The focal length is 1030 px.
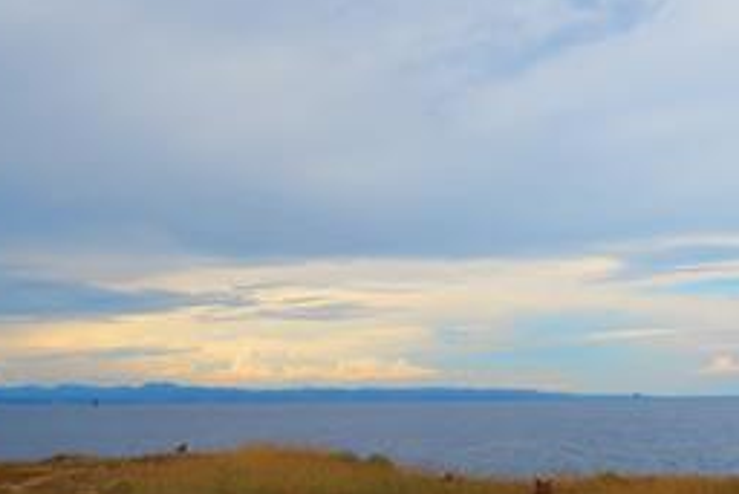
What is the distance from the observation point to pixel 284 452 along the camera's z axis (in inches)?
1065

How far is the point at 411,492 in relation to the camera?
2029 cm

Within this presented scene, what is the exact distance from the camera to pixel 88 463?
1199 inches

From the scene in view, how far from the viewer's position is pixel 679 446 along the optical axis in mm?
78600
